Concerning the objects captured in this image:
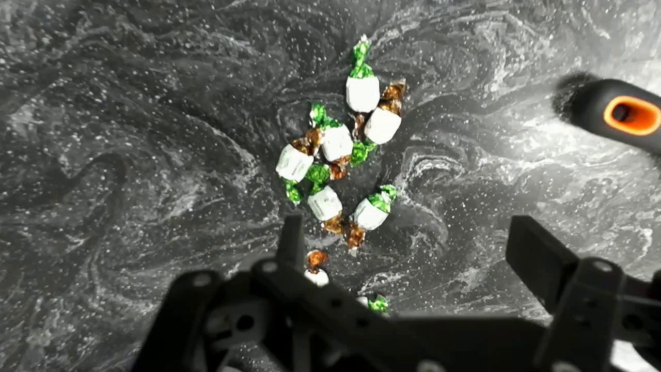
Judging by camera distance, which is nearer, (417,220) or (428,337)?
(428,337)

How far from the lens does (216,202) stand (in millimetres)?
272

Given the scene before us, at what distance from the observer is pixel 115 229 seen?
0.273 meters

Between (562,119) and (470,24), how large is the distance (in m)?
0.099

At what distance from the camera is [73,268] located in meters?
0.282

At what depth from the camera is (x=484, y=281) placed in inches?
12.76

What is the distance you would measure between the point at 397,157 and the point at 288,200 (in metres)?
0.085

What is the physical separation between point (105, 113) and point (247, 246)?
131 millimetres

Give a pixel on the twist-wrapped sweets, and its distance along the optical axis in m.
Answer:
[336, 144], 0.248 m

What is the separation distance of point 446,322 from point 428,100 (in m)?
0.190

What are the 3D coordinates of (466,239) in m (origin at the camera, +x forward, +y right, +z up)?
(0.306, 0.107, -0.043)

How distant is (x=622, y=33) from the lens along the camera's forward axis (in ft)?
0.821

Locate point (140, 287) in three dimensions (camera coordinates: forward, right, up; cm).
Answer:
(29.4, -15.0, -7.8)

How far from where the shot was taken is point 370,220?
271mm

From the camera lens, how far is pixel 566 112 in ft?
0.883

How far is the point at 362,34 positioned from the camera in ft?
0.771

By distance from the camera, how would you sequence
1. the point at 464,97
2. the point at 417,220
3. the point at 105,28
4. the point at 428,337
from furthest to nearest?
the point at 417,220, the point at 464,97, the point at 105,28, the point at 428,337

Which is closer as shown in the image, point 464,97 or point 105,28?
point 105,28
